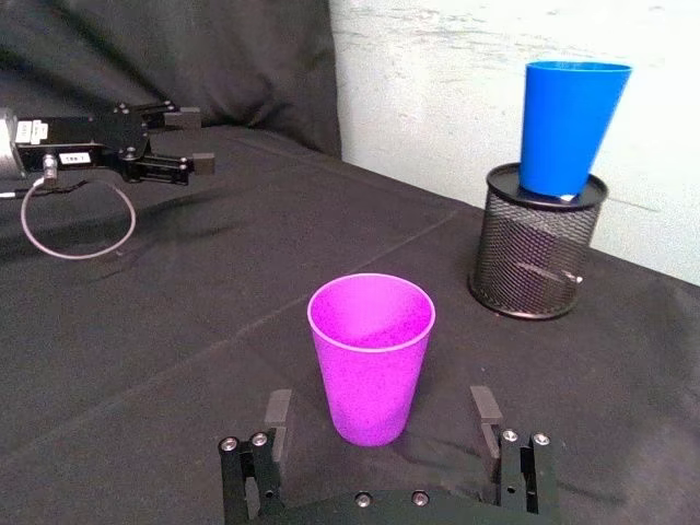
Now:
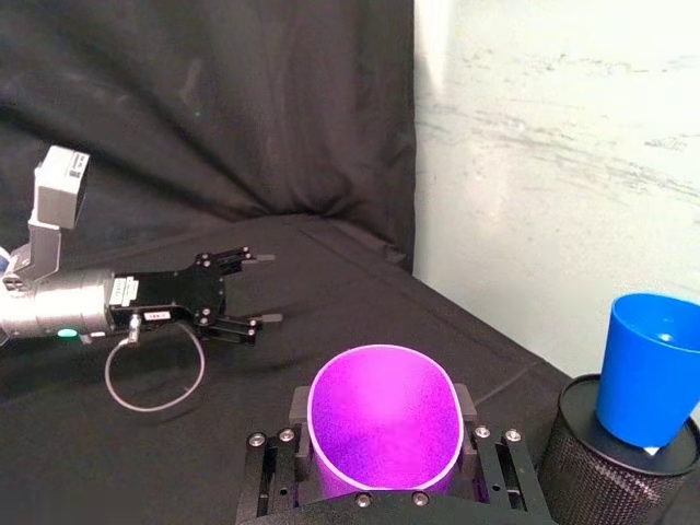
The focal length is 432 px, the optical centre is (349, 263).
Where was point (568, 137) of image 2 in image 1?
[479, 20]
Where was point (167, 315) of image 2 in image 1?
[87, 158]
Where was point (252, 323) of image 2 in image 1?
[182, 159]
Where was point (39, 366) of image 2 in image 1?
out of view
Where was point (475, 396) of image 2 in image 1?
[410, 233]
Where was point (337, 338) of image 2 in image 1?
[273, 207]
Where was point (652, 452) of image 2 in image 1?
[567, 199]
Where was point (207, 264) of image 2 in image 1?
[126, 111]
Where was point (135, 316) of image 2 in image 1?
[48, 157]
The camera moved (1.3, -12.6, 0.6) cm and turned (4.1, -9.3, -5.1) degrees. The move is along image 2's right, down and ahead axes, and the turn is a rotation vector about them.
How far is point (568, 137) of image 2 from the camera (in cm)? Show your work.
In image 1: (479, 20)
Lens distortion: small
Without the rotation = (479, 20) rotated by (-4.1, 9.3, 5.1) degrees = (575, 60)
Parallax in y = 60 - 137 = -77 px
Pixels from centre = 60 - 263 = -203 px
Depth = (focal length × move down - pixels from centre × move ahead) / parallax = (432 × (-12.6) - (-203) × 0.6) / (-77) = (-5443.2 - (-121.8)) / (-77) = -5321.4 / (-77) = 69.1 cm
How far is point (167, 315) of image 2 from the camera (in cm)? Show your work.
In image 1: (87, 158)
Lens distortion: small
Without the rotation = (87, 158) rotated by (-4.1, 9.3, 5.1) degrees = (186, 179)
Parallax in y = 179 - 315 = -136 px
Pixels from centre = 179 - 263 = -84 px
Depth = (focal length × move down - pixels from centre × move ahead) / parallax = (432 × (-12.6) - (-84) × 0.6) / (-136) = (-5443.2 - (-50.4)) / (-136) = -5392.8 / (-136) = 39.7 cm
